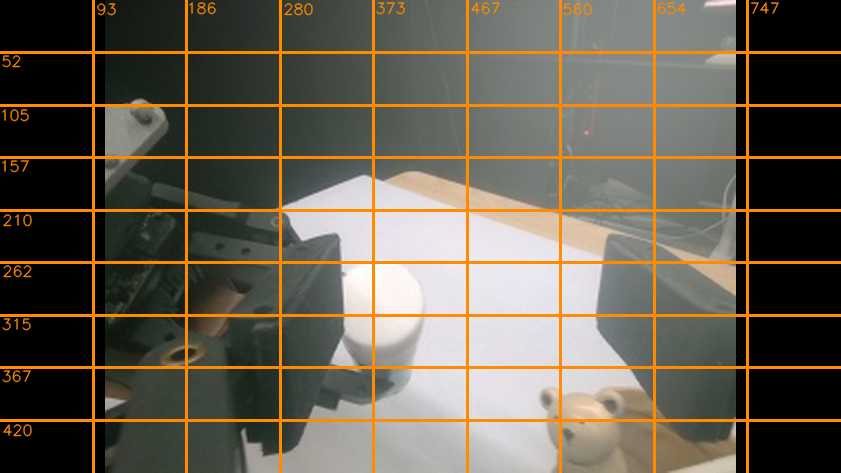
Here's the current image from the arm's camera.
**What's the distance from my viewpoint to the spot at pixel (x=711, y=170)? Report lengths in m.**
1.62

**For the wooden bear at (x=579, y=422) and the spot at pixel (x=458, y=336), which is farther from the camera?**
spot at pixel (x=458, y=336)

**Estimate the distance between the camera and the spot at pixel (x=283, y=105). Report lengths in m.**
1.18

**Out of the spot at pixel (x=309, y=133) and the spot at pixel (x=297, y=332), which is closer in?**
spot at pixel (x=297, y=332)

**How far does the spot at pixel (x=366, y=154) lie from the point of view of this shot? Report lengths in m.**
1.43

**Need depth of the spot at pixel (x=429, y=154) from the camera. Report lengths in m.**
1.51

